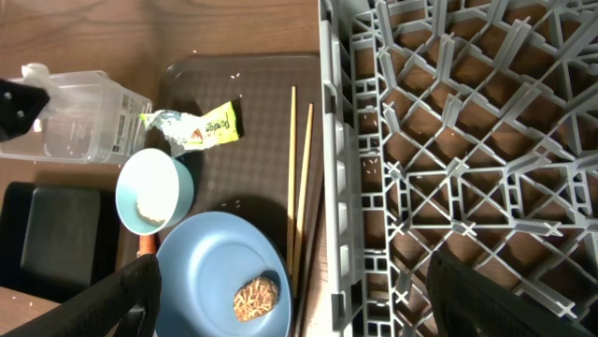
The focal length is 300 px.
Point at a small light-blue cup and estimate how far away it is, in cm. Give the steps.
Position in the image: (150, 168)
Edges: (130, 231), (173, 159)
Span in pixels = √((173 − 130)² + (231 − 159)²) = 84 px
Actual span ≈ 12.3 cm
Depth = focal length × actual span / span in pixels = 300 × 12.3 / 84 = 43.9 cm
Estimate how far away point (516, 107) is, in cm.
28.8
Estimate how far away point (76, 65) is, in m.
0.61
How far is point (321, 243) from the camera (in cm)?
36.5
